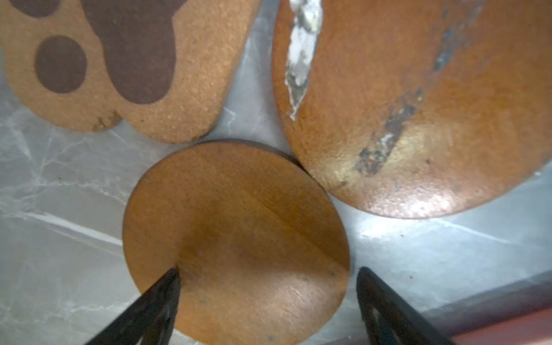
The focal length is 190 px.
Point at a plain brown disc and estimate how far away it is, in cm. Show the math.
Position in the image: (239, 233)
Endpoints: (123, 242), (348, 242)
Size in pixels = 348 - 123 = 225 px
True size: about 10.8 cm
Depth = focal length * true size / size in pixels = 190 * 10.8 / 225 = 9.1 cm
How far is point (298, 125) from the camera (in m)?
0.075
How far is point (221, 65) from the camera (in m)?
0.076
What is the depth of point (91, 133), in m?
0.094
